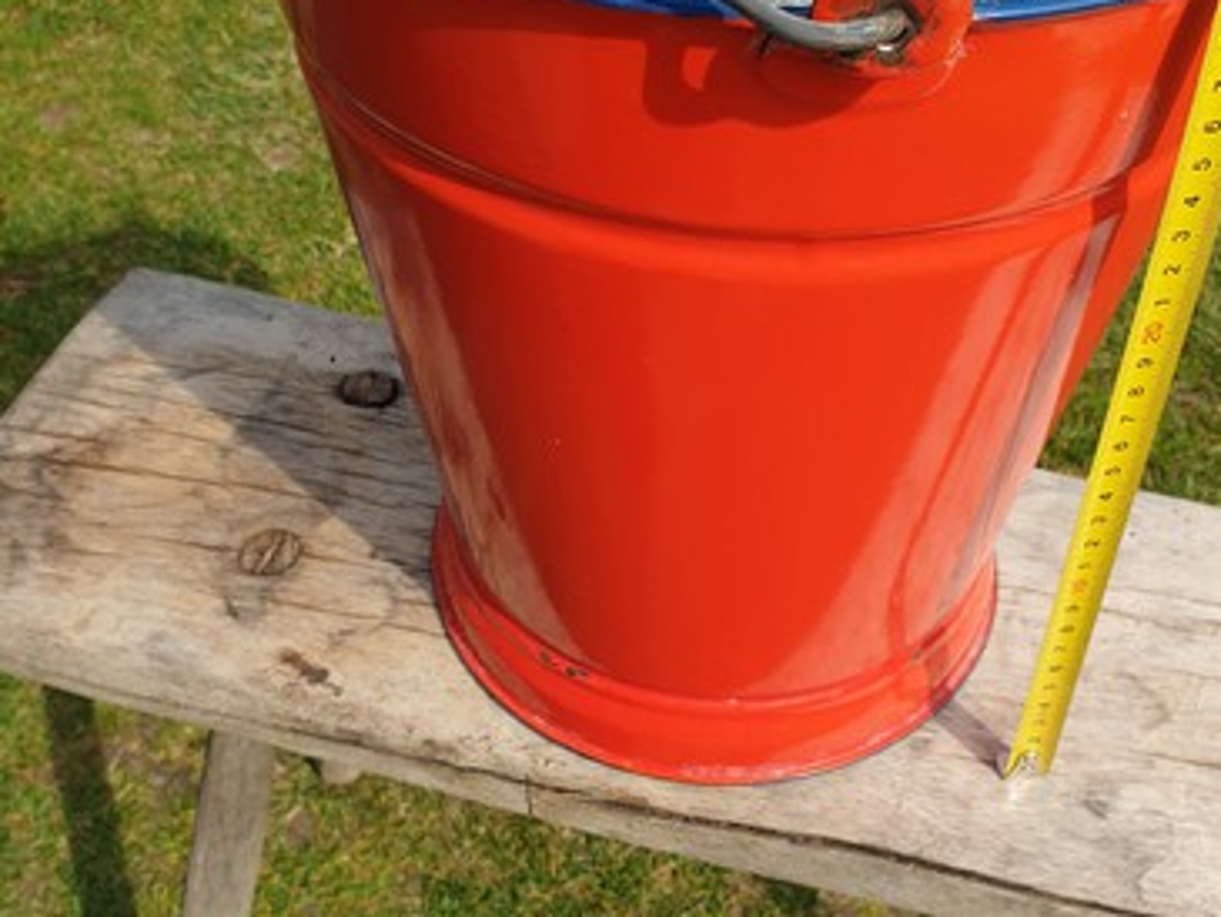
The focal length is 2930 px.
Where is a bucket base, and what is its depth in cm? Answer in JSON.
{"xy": [700, 717], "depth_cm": 92.1}
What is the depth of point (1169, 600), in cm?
101.2
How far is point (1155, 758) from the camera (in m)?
0.95
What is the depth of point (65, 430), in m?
1.05
